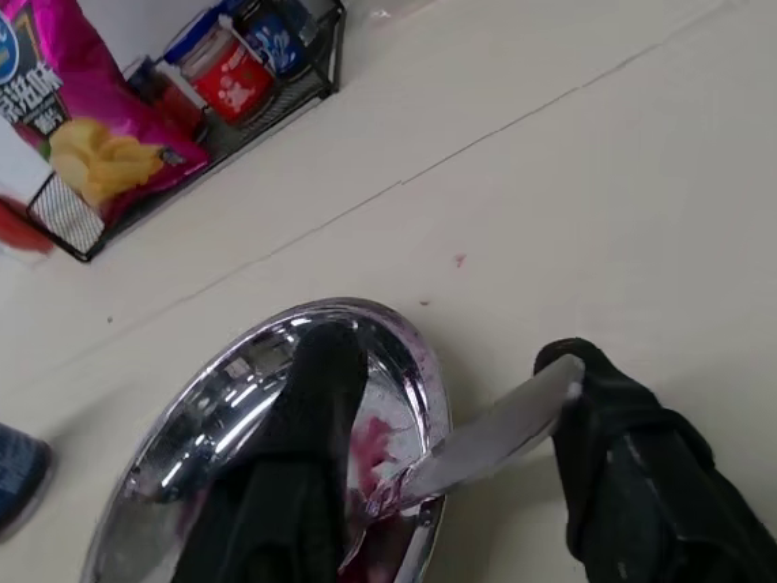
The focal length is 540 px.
width of the jar at pixel (x=225, y=74) in scene - 5.3 cm
depth of the jar at pixel (x=225, y=74) - 43.3 cm
